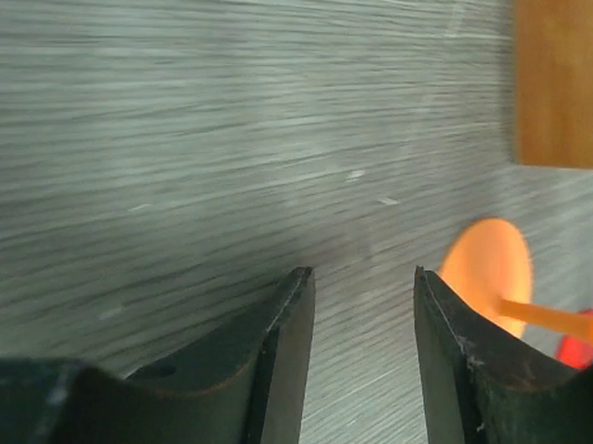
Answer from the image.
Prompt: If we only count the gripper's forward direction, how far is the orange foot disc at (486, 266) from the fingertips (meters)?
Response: 0.042 meters along the approach axis.

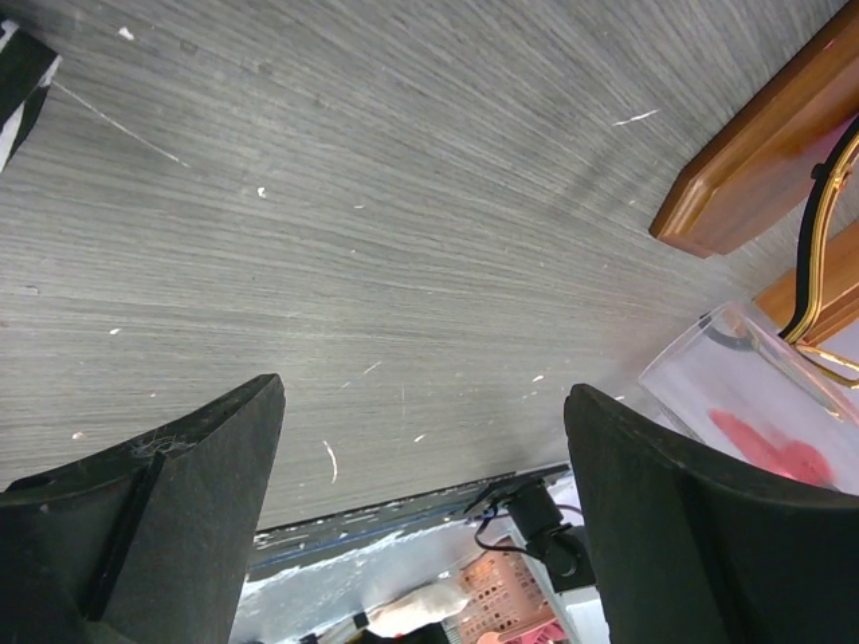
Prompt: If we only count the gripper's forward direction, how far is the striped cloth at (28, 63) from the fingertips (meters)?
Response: 0.025 meters along the approach axis.

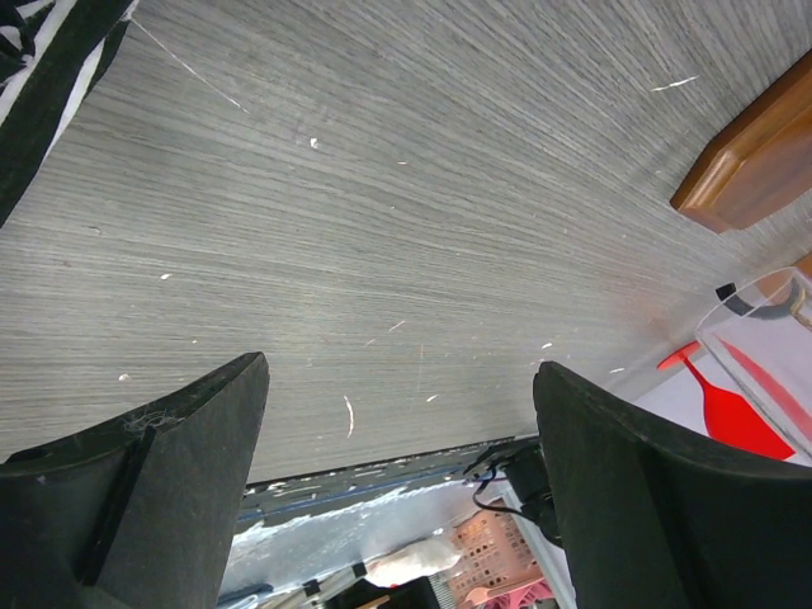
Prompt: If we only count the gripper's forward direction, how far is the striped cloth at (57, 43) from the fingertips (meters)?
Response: 0.025 meters along the approach axis.

